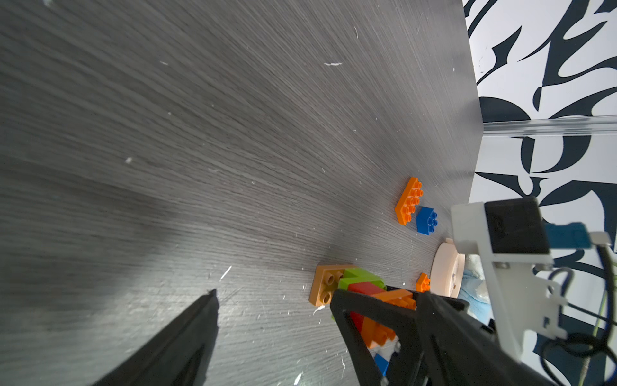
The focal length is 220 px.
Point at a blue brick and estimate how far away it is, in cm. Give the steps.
Location: (427, 216)
Opposite edges: (426, 207), (426, 234)
Span in pixels = 234 - 207 = 27 px
Actual span ~ 4.4 cm
Depth = focal length * actual span / span in pixels = 220 * 4.4 / 27 = 35.9 cm
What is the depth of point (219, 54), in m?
0.123
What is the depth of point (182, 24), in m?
0.109
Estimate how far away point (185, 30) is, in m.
0.110
